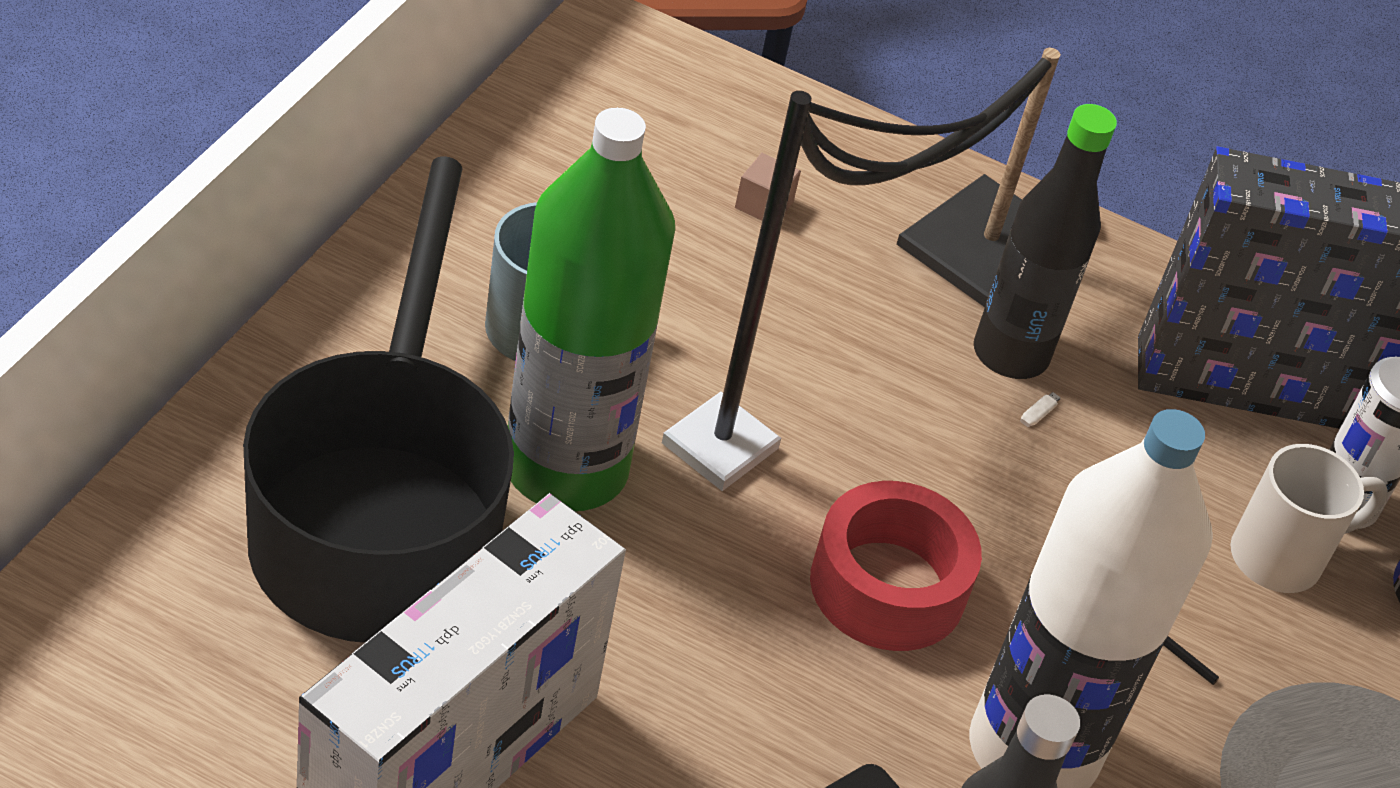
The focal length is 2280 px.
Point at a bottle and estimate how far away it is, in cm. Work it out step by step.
Pixel: (589, 320)
Edges: (524, 295), (657, 320)
Size in pixels = √((657 - 524)² + (320 - 295)²) = 135 px
Physical size ≈ 8.6 cm
Depth = focal length · physical size / size in pixels = 2280 · 8.6 / 135 = 145.2 cm
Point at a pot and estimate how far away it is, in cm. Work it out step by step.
Pixel: (375, 464)
Edges: (328, 357), (509, 487)
Size in pixels = √((509 - 328)² + (487 - 357)²) = 223 px
Physical size ≈ 14.6 cm
Depth = focal length · physical size / size in pixels = 2280 · 14.6 / 223 = 149.3 cm
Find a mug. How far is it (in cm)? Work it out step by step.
Pixel: (1293, 533)
Edges: (1265, 587), (1341, 457)
Size in pixels = √((1341 - 1265)² + (587 - 457)²) = 151 px
Physical size ≈ 10.5 cm
Depth = focal length · physical size / size in pixels = 2280 · 10.5 / 151 = 158.5 cm
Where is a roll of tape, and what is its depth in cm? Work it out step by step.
Pixel: (882, 602)
Edges: (872, 646), (919, 486)
Size in pixels = √((919 - 872)² + (646 - 486)²) = 167 px
Physical size ≈ 11.7 cm
Depth = focal length · physical size / size in pixels = 2280 · 11.7 / 167 = 159.7 cm
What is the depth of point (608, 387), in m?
1.466
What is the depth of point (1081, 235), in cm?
160.1
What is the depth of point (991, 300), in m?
1.677
